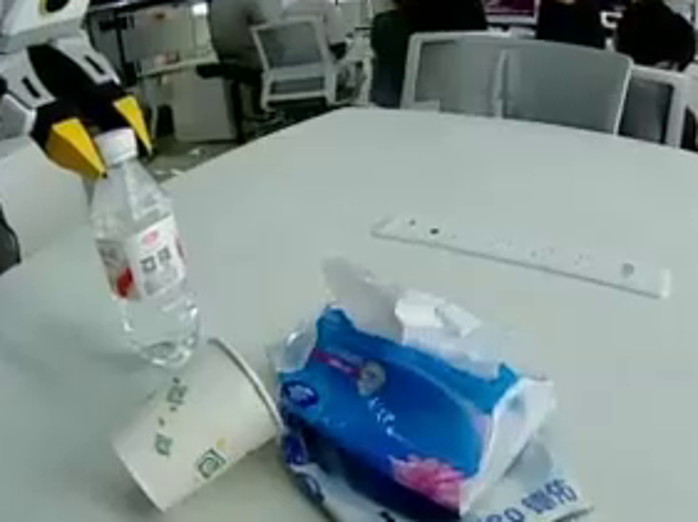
[request] The tissue pack at x=418, y=413 — depth? (Use "skip" if it's out of view.)
[reply] The camera depth at the tissue pack at x=418, y=413 is 0.250 m.
[request] From this vantage point, how far off is the spot at pixel x=341, y=207?
[reply] The estimated depth of the spot at pixel x=341, y=207 from the camera is 0.651 m.
[request] Find a tipped paper cup. Give the pixel, then the depth in m. (Use "skip" if it's out of view.)
[reply] x=194, y=428, 0.251 m
[request] Give me the direct distance from the spot at pixel x=473, y=364 to the spot at pixel x=242, y=115.
[reply] Between the spot at pixel x=473, y=364 and the spot at pixel x=242, y=115, the distance is 3.661 m.
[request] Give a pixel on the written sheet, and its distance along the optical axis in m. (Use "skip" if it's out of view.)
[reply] skip
